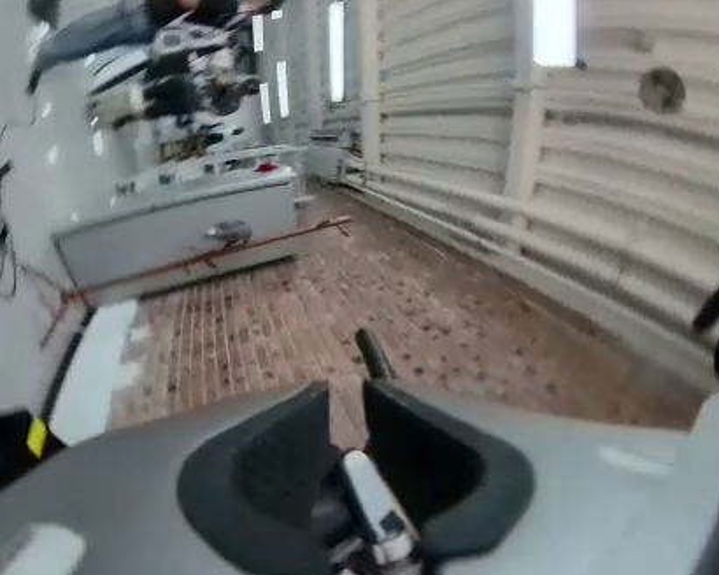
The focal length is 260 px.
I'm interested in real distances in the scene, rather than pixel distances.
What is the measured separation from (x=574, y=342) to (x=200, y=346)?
1731 millimetres

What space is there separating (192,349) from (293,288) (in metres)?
0.630

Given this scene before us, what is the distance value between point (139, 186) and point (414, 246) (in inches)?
94.03

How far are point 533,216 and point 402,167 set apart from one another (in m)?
1.729

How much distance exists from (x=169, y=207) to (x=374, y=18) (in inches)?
112.88

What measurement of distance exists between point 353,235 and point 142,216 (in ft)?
4.800

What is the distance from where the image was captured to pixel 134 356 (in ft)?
3.335

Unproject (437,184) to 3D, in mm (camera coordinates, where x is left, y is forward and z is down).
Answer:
(-564, 1750, -718)

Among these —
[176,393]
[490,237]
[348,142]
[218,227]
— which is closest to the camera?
[176,393]

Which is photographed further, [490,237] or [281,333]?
[490,237]

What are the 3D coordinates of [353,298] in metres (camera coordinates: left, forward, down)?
(0.032, 1.396, 0.061)

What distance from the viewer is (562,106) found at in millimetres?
1103

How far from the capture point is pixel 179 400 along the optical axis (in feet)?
2.863

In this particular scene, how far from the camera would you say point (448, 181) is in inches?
84.84

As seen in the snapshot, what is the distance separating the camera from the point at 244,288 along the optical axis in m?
1.481

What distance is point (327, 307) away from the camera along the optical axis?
133.8cm

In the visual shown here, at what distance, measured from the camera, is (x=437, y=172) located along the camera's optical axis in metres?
2.237

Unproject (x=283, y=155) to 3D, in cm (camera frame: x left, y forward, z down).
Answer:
(81.8, 253.6, -141.8)

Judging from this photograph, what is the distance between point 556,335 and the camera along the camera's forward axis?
3.654 feet

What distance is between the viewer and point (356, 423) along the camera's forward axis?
84.8 cm

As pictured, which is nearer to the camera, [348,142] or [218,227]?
[218,227]

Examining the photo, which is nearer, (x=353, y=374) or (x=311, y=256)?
(x=353, y=374)

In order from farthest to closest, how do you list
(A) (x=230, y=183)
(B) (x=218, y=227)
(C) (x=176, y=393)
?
1. (A) (x=230, y=183)
2. (B) (x=218, y=227)
3. (C) (x=176, y=393)
